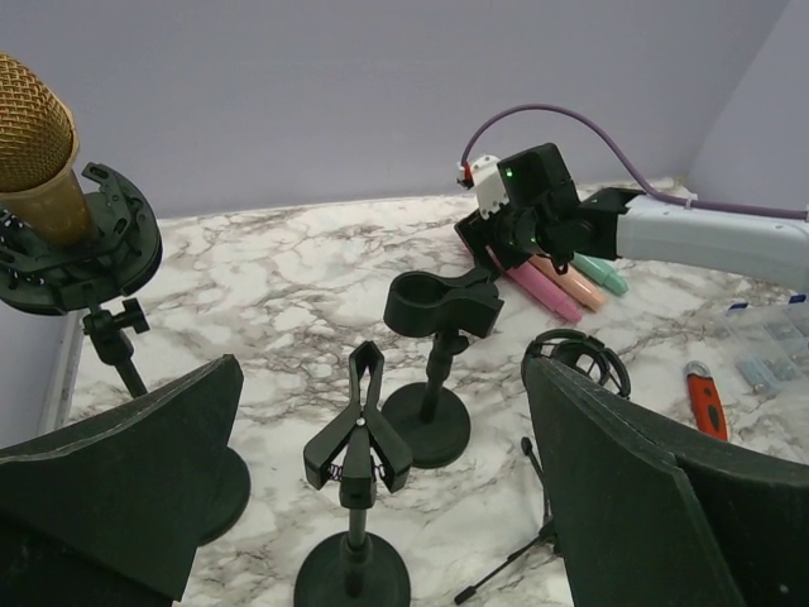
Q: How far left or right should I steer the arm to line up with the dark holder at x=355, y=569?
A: 3.3 centimetres to the left to line up with the dark holder at x=355, y=569.
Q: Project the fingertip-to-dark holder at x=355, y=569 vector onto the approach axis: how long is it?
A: Roughly 0.7 centimetres ahead of the tips.
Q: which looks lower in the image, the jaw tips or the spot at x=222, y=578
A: The spot at x=222, y=578 is lower in the image.
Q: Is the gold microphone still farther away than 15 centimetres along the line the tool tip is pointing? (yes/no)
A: No.
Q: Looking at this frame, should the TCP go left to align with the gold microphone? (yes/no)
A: Yes.
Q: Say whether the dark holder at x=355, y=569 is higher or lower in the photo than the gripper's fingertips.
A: In the photo, the dark holder at x=355, y=569 appears lower than the gripper's fingertips.
